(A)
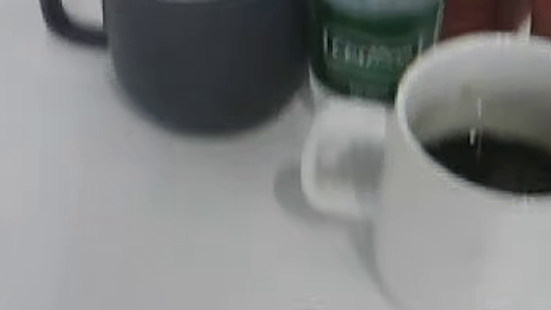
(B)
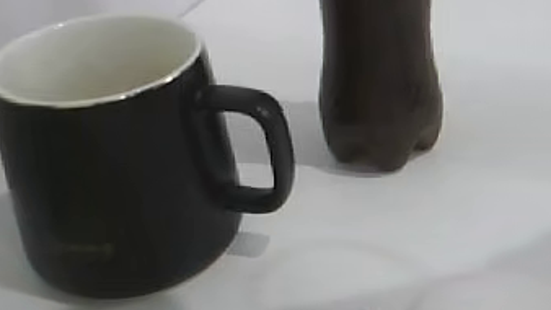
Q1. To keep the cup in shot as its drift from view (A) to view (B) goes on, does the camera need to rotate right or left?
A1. left

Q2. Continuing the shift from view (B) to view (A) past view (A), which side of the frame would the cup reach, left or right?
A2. right

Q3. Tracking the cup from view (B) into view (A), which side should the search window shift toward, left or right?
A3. right

